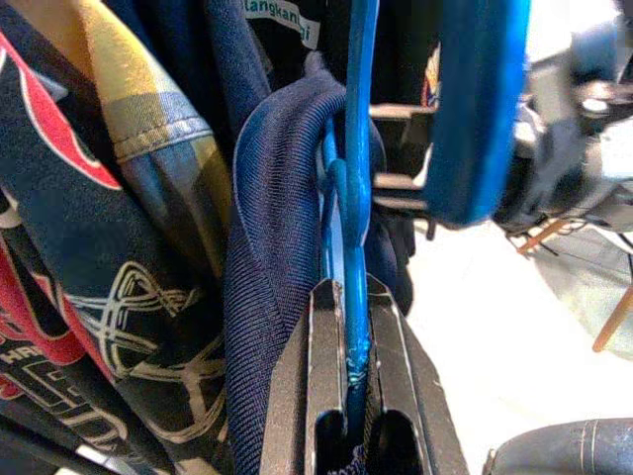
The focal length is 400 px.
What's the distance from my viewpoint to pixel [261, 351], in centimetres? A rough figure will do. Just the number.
10
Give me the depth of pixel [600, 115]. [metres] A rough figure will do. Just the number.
0.16
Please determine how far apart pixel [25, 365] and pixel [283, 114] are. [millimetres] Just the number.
175
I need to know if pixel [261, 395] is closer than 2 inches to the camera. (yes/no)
No.
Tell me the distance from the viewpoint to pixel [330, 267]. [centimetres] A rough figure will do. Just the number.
11
